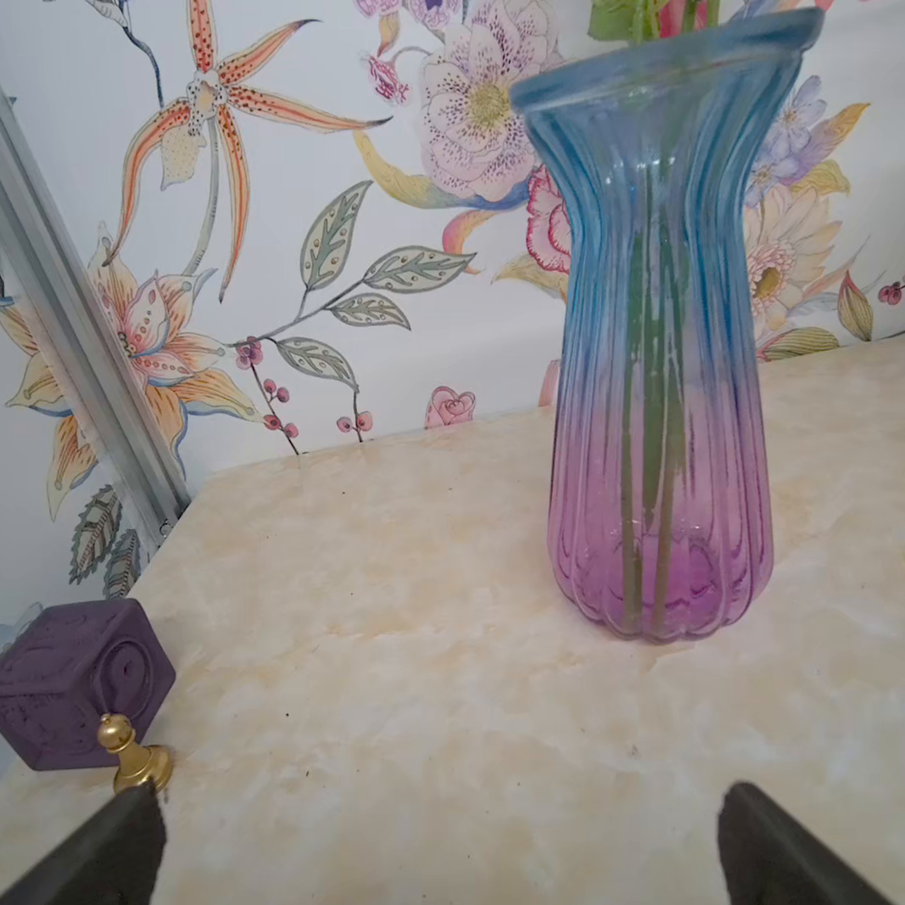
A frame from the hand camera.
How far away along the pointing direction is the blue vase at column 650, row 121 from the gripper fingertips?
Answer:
Approx. 14.8 centimeters.
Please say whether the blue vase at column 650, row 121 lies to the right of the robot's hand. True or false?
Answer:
true
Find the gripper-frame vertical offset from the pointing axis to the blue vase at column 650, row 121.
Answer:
Up: 10.6 centimeters.
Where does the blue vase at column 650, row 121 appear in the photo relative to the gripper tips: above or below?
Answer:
Above.
